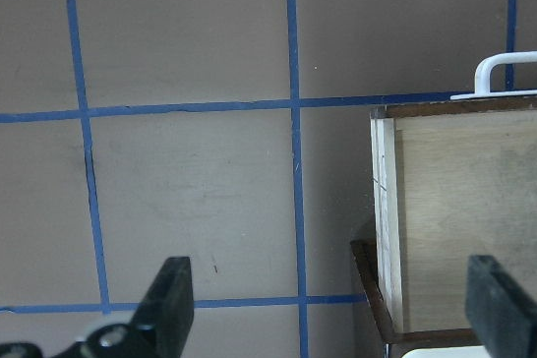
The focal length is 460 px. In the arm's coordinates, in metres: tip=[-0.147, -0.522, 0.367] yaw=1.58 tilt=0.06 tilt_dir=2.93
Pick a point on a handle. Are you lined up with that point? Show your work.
Handle: at (531, 57)
Going straight down, the gripper lands at: (309, 135)
Gap right in the image: about 0.172 m
Gap up in the image: about 0.076 m
Image right, in the arm's axes = (cos(yaw), sin(yaw)) = (cos(1.58), sin(1.58)) = (-0.009, 1.000)
Image up, in the arm's axes = (-sin(yaw), cos(yaw)) = (-1.000, -0.009)
Move = gap right * image right + gap up * image up = 0.172 * (-0.009, 1.000) + 0.076 * (-1.000, -0.009) = (-0.078, 0.171) m
Target = tip + move = (-0.147, -0.522) + (-0.078, 0.171) = (-0.225, -0.351) m
Distance to move = sqrt((-0.078)^2 + 0.171^2) = 0.188 m
Lined up (within 0.02 m)? 0.188 >= 0.02, so no
